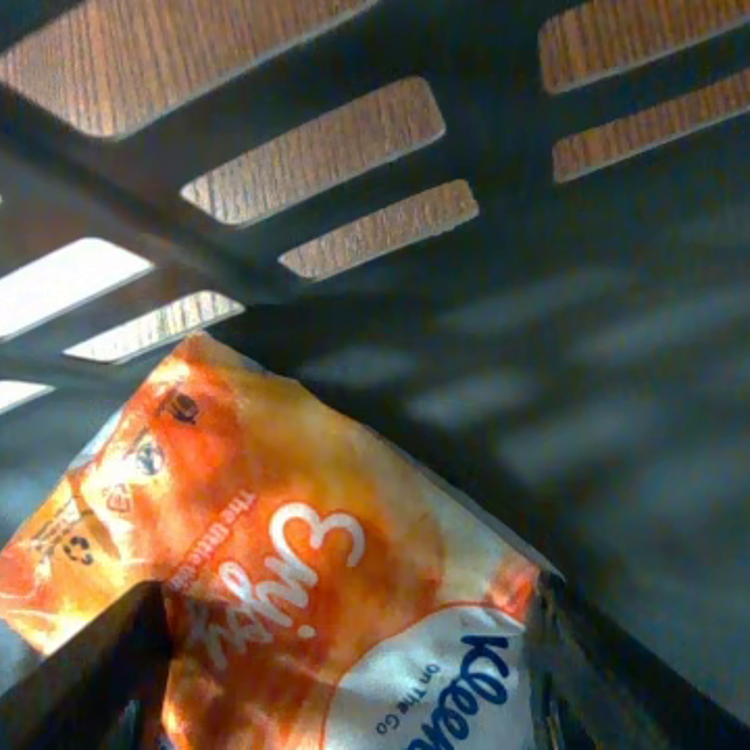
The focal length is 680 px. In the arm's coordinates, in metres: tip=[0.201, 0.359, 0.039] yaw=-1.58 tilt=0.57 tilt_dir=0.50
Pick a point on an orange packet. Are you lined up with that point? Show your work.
Orange packet: pixel (348, 590)
Spot straight below the gripper: (348, 615)
Offset right in the image ≈ 0.002 m
Offset up in the image ≈ 0.005 m
Image right, in the arm's axes = (cos(yaw), sin(yaw)) = (cos(-1.58), sin(-1.58)) = (-0.009, -1.000)
Image up, in the arm's axes = (-sin(yaw), cos(yaw)) = (1.000, -0.009)
Move = offset right × image right + offset up × image up = 0.002 × (-0.009, -1.000) + 0.005 × (1.000, -0.009) = (0.005, -0.002) m
Goal = tip + move = (0.201, 0.359) + (0.005, -0.002) = (0.206, 0.357) m
Distance to move = √(0.005² + (-0.002)²) = 0.005 m
Lined up (within 0.02 m)? 0.005 < 0.02, so yes
